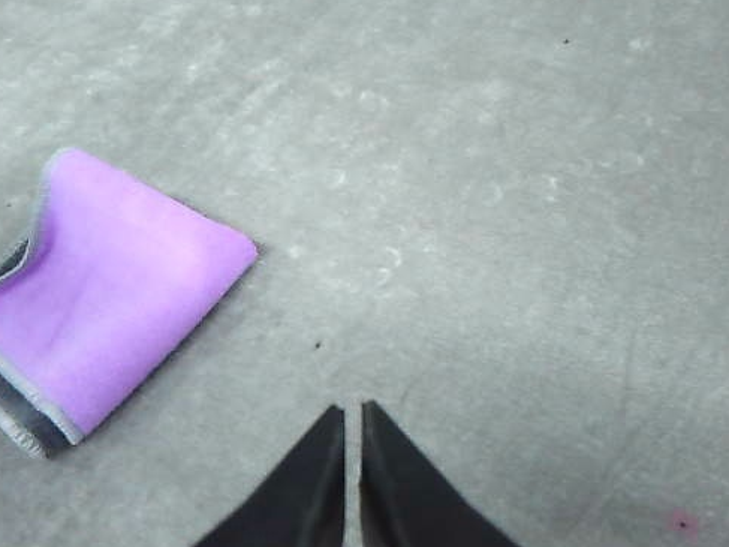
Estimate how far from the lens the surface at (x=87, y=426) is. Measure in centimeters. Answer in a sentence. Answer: From the viewpoint of this photo, the surface at (x=87, y=426) is 28.3 cm away.
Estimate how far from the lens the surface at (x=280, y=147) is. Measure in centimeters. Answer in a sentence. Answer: From the viewpoint of this photo, the surface at (x=280, y=147) is 38.9 cm away.
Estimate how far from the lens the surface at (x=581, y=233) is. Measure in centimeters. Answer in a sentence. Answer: From the viewpoint of this photo, the surface at (x=581, y=233) is 32.5 cm away.
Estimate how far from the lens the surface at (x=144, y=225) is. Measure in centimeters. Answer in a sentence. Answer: From the viewpoint of this photo, the surface at (x=144, y=225) is 31.8 cm away.
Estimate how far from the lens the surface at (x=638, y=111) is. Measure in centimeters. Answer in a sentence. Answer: From the viewpoint of this photo, the surface at (x=638, y=111) is 36.6 cm away.
